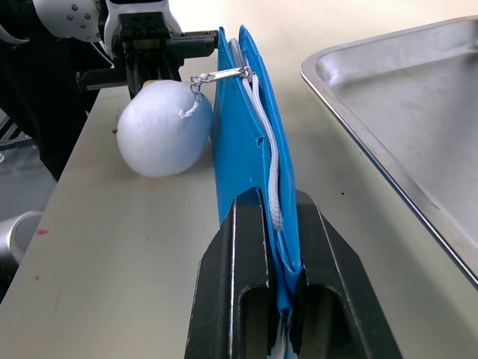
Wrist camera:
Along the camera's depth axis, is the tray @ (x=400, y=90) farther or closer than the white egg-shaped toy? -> farther
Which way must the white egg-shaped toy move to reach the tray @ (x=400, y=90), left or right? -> right
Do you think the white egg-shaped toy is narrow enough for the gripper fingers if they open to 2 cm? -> no
